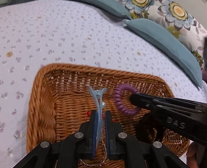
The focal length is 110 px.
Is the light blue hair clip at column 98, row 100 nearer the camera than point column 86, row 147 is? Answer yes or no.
No

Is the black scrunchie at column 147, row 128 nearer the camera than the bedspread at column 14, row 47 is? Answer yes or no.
Yes

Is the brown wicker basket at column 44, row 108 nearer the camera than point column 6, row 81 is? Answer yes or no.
Yes

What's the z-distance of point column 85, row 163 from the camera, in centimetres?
13.1 cm

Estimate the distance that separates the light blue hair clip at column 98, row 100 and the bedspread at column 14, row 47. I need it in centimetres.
27.8 cm

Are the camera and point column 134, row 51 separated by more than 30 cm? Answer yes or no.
Yes

